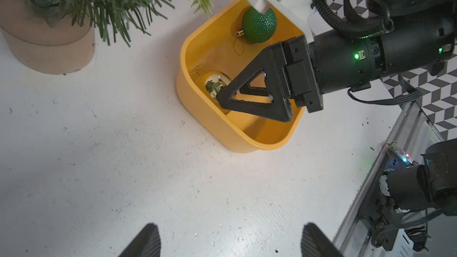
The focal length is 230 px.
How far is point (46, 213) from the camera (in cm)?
20.6
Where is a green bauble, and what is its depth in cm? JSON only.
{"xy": [258, 24], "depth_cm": 36.7}
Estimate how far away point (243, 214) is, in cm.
28.7
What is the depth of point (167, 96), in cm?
30.6
